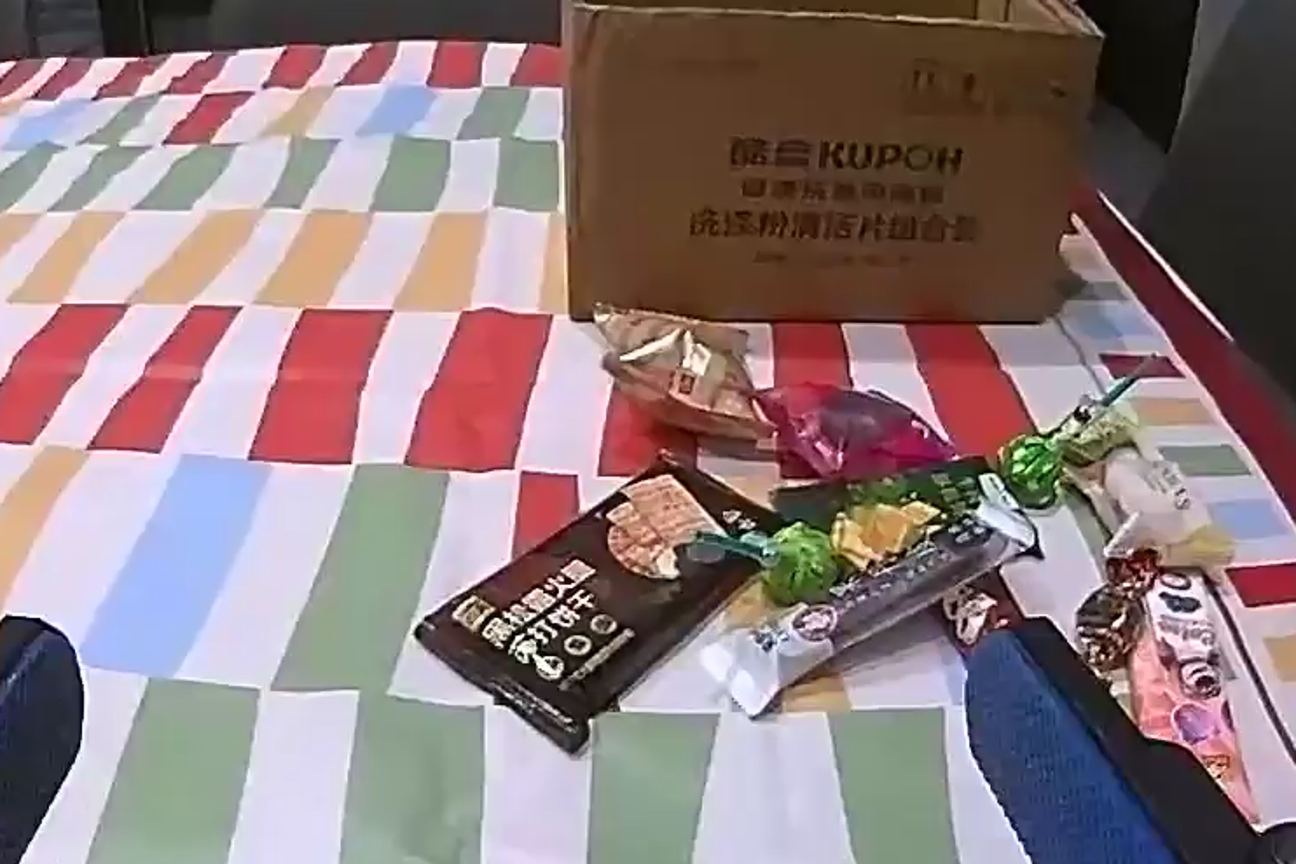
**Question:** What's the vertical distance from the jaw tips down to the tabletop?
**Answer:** 0.154 meters.

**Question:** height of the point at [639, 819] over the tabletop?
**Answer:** 0.000 meters.

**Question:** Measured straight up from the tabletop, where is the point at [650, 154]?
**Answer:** 0.085 meters.

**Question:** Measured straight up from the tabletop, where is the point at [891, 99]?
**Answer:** 0.113 meters.

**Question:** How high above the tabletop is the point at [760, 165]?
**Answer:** 0.081 meters.

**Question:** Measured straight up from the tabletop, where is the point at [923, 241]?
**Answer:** 0.045 meters.

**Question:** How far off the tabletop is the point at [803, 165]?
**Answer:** 0.081 meters.

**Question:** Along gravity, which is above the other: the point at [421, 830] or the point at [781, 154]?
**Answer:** The point at [781, 154].

